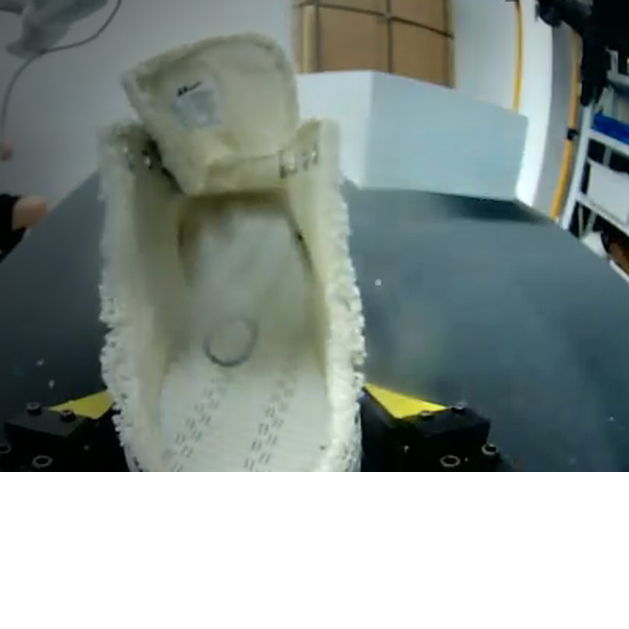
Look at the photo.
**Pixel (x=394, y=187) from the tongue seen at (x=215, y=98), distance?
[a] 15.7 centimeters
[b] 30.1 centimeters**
[b] 30.1 centimeters

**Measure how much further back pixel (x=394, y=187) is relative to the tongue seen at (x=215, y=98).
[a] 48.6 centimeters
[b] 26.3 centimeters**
[b] 26.3 centimeters

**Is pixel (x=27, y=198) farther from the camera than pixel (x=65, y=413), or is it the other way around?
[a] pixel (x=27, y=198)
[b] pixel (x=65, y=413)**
[a] pixel (x=27, y=198)

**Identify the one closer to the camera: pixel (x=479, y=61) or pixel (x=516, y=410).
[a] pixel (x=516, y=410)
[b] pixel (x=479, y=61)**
[a] pixel (x=516, y=410)

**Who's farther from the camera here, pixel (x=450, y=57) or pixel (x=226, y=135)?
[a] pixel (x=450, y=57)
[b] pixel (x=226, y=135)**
[a] pixel (x=450, y=57)

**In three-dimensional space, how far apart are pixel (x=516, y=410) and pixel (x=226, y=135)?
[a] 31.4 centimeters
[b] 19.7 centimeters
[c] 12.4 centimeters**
[b] 19.7 centimeters

